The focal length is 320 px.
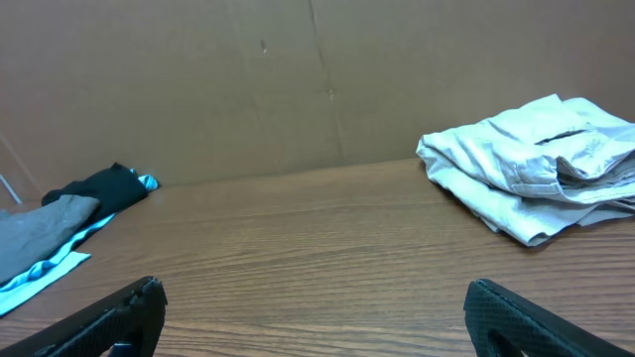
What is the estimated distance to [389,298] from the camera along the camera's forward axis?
32.7 cm

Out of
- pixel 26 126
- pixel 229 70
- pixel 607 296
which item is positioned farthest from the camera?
pixel 26 126

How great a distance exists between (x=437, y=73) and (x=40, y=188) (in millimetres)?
1013

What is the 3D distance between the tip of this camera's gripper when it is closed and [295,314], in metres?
0.26

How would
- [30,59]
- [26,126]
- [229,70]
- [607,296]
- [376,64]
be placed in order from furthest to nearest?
[26,126] → [30,59] → [229,70] → [376,64] → [607,296]

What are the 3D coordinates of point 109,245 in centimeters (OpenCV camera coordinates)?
(-35.8, 11.9, 55.8)

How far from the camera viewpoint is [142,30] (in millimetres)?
607

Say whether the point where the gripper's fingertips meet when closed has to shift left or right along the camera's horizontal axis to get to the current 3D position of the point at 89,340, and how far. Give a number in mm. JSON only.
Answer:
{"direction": "left", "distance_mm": 45}

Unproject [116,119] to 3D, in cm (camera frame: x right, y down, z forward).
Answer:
(-43.9, -12.8, 70.8)

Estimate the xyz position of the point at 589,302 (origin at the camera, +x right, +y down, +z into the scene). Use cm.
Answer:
(23.9, 10.9, 27.7)

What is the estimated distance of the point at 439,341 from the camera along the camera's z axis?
275 millimetres

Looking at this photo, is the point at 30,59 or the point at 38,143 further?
the point at 38,143

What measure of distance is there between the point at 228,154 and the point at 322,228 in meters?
0.33

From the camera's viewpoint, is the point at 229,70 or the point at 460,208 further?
the point at 229,70

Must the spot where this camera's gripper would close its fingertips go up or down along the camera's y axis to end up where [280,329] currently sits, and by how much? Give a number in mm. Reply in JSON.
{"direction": "down", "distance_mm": 118}

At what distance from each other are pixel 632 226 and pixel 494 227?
134 mm

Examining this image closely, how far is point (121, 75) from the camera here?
2.158 feet

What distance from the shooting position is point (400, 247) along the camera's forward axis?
396 millimetres

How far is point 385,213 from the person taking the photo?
1.538 ft

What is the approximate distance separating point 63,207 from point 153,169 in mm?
188

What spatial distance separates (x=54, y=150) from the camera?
0.78 metres

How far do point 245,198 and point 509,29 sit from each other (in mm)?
533

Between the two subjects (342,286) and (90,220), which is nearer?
(342,286)

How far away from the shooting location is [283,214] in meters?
0.53

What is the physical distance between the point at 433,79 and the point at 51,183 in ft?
3.14

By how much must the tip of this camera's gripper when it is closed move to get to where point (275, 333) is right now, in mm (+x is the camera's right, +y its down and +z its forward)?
(-39, 121, 223)

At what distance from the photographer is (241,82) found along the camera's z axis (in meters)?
0.62
